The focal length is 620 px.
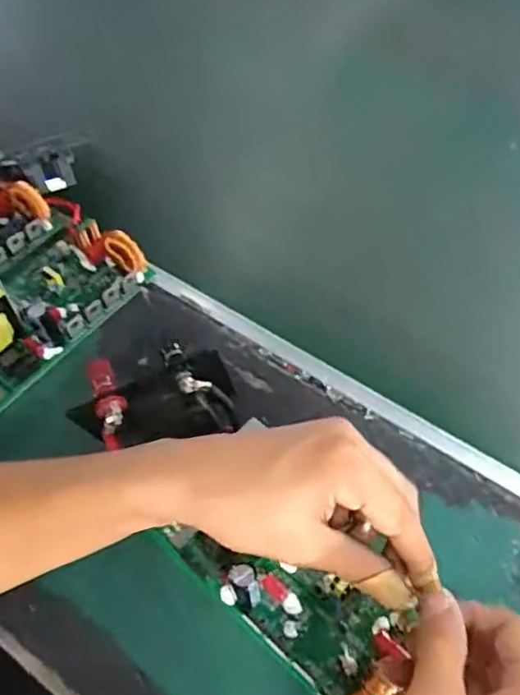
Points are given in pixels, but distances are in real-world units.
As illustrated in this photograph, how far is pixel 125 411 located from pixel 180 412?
0.034m

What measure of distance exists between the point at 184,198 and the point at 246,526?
5.435 feet

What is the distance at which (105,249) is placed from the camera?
54.2 cm

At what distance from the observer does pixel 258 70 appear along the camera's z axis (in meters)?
1.602

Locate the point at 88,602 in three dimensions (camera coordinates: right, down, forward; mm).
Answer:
(-109, 166, 393)

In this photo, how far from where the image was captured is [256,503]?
28.5 centimetres

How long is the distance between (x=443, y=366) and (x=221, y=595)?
129.8 centimetres

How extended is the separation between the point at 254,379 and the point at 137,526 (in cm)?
19.8

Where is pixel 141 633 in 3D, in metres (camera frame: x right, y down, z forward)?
(-0.073, 0.181, 0.381)

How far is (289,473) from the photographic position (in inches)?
11.12

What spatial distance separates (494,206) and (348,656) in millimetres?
1231

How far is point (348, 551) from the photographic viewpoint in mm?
289

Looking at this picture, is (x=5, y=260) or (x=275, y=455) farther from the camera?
(x=5, y=260)

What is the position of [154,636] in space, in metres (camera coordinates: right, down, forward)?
(-0.064, 0.181, 0.378)

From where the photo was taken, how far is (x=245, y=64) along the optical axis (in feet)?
5.213

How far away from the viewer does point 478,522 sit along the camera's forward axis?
0.409 metres

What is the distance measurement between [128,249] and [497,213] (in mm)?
1103

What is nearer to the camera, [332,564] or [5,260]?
[332,564]

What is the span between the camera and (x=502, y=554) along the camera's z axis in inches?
15.50

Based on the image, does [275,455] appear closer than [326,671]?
Yes

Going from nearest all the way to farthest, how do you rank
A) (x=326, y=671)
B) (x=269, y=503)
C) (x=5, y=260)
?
(x=269, y=503) → (x=326, y=671) → (x=5, y=260)

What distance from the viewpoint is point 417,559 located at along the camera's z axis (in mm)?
287

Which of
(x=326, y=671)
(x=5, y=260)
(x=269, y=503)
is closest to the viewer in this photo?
(x=269, y=503)
